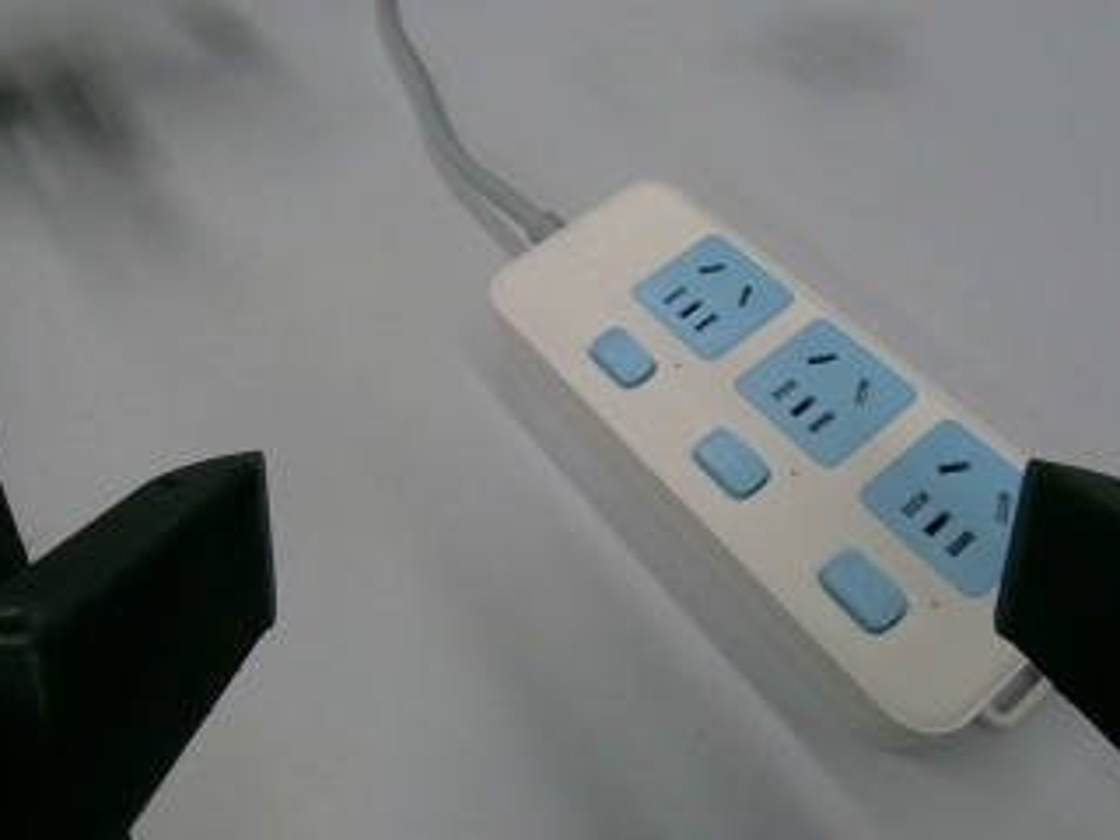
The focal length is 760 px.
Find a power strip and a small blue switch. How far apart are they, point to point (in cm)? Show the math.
Power strip: at (838, 481), depth ≈ 18.3 cm
Small blue switch: at (859, 586), depth ≈ 16.9 cm
Offset across the image ≈ 2.2 cm
Depth offset = 18.3 - 16.9 = 1.4 cm
Straight-line distance = sqrt(offset across the image^2 + depth offset^2) = sqrt(2.2^2 + 1.4^2) = 2.6 cm
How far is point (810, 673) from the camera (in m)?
0.182
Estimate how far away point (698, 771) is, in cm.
18.1
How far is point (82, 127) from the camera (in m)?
0.341
